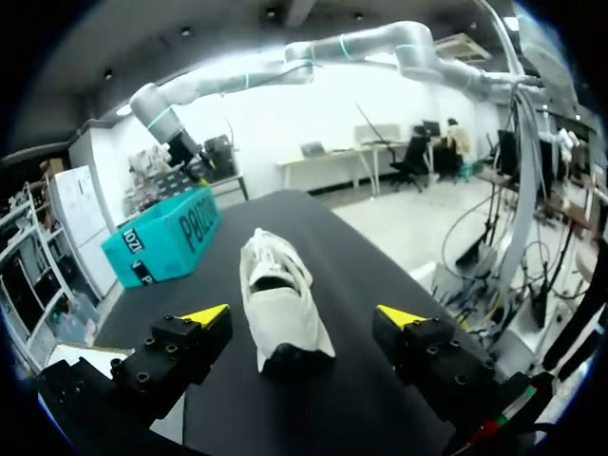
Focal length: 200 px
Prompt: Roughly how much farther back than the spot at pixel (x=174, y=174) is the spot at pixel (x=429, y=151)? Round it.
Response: 0.6 meters

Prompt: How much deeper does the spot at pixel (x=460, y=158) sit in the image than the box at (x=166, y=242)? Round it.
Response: 2.4 meters

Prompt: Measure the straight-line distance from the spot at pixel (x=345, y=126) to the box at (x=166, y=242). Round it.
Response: 3.4 meters

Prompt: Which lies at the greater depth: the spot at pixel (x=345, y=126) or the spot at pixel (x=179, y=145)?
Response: The spot at pixel (x=345, y=126)

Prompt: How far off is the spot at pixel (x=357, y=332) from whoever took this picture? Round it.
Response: 0.2 meters

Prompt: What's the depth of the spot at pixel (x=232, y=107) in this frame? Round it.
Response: 2.5 meters

